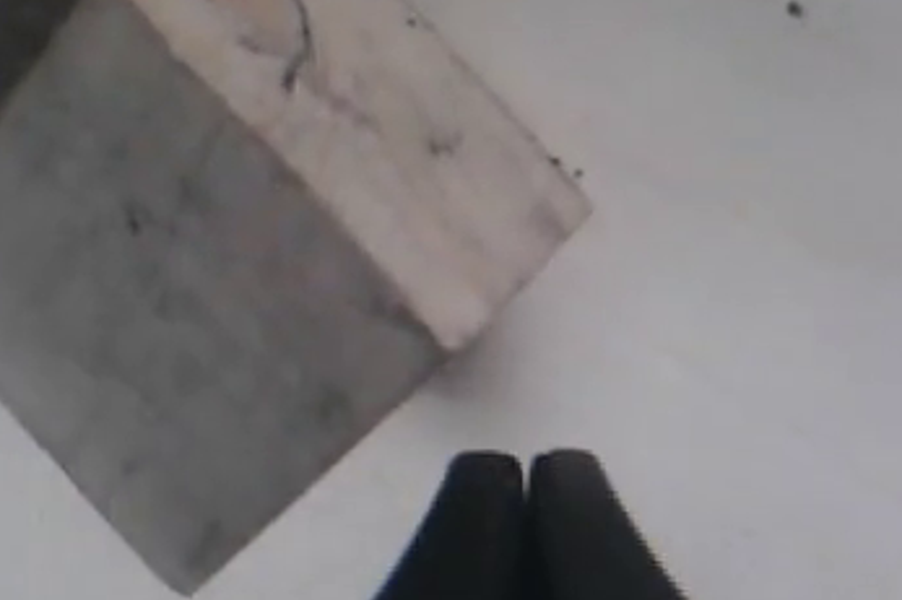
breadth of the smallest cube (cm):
5
